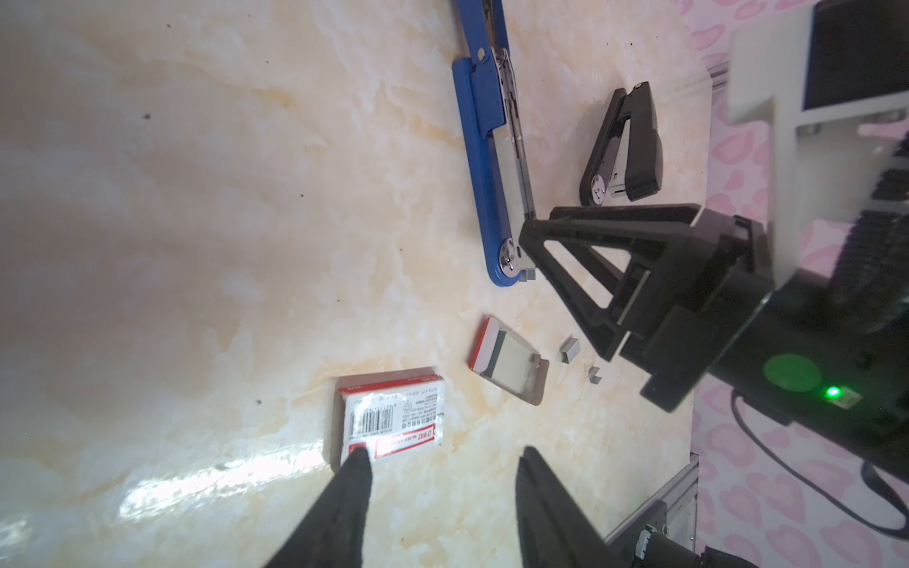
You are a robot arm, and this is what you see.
Left or right: where is the blue stapler at [484, 77] relative to the jaws? Answer: right
would 300 mm of forward travel leave the gripper short of the blue stapler at [484, 77]
Return a boolean. Answer: false
Vertically, in the tool's frame, how far is it from the tool tip's line to the blue stapler at [484, 77]? Give it in millimetres. Answer: up by 107 mm
